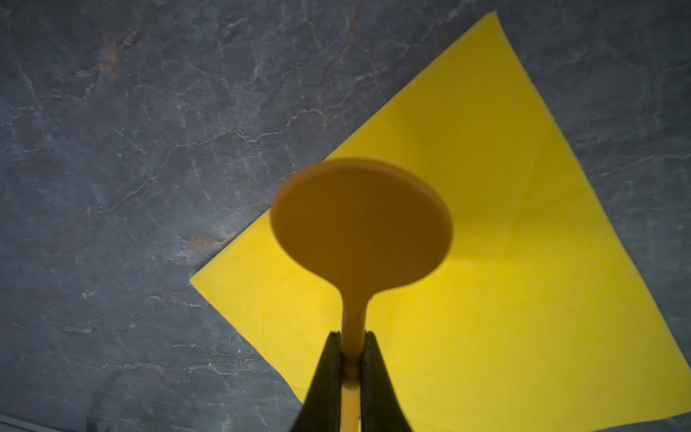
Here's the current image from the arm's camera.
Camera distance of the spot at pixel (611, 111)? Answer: Approx. 9.1 cm.
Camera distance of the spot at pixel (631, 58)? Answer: Approx. 8.5 cm.
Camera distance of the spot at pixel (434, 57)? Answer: Approx. 9.6 cm.
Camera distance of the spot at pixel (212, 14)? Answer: Approx. 10.7 cm.
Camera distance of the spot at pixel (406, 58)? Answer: Approx. 9.8 cm.
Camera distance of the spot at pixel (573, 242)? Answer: Approx. 10.7 cm.
